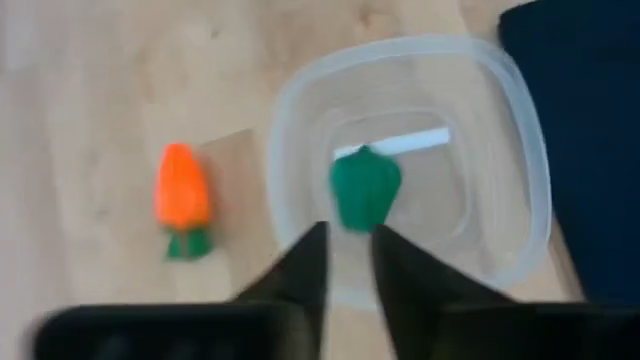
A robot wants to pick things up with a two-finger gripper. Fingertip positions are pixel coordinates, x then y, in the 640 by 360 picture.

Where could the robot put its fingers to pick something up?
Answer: [[320, 207], [415, 169]]

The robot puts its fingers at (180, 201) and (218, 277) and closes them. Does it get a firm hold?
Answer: No

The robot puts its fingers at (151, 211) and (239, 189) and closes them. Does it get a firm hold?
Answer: Yes

